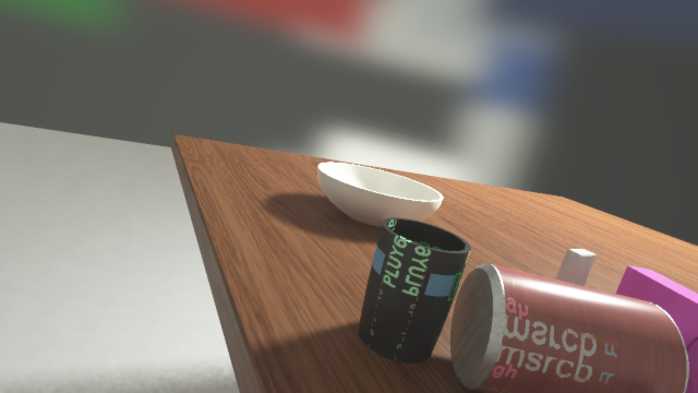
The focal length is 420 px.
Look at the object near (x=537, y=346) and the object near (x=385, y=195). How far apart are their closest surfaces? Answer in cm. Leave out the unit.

19.7

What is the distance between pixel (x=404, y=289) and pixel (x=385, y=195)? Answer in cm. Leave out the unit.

23.2

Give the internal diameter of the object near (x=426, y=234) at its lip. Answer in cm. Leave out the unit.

5.1

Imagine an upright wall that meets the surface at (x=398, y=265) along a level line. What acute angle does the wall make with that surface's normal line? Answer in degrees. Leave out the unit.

89

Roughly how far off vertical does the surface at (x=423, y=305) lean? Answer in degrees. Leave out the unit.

2

